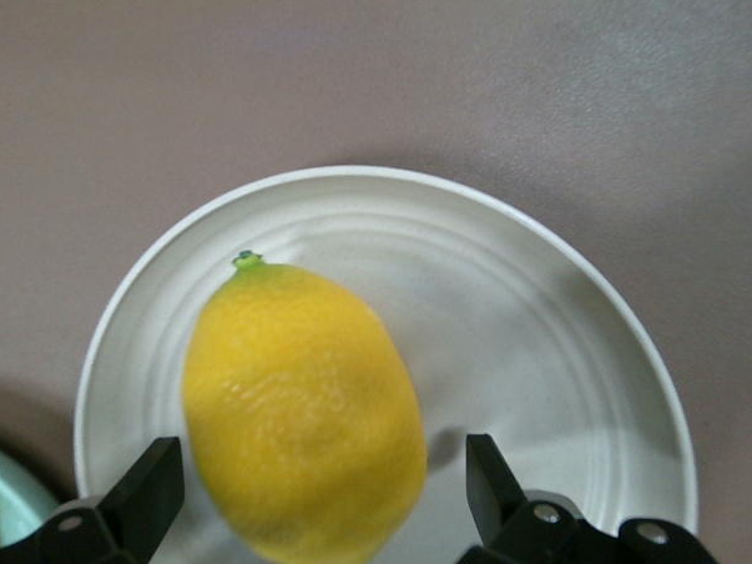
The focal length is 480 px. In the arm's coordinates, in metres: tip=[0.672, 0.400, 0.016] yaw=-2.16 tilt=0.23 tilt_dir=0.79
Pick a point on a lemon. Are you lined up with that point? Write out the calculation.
Lemon: at (306, 409)
Spot straight below the gripper: (325, 442)
Offset right in the image ≈ 0.009 m (measured in the arm's xy plane; from this camera angle, the point appears left of the landing spot)
Offset up in the image ≈ 0.029 m
Image right, in the arm's axes = (cos(yaw), sin(yaw)) = (cos(-2.16), sin(-2.16)) = (-0.556, -0.831)
Image up, in the arm's axes = (-sin(yaw), cos(yaw)) = (0.831, -0.556)
Move = offset right × image right + offset up × image up = 0.009 × (-0.556, -0.831) + 0.029 × (0.831, -0.556) = (0.019, -0.024) m
New position = tip + move = (0.672, 0.400) + (0.019, -0.024) = (0.691, 0.376) m
Distance to move = √(0.019² + (-0.024)²) = 0.031 m
Lined up (within 0.02 m)? 0.031 ≥ 0.02, so no
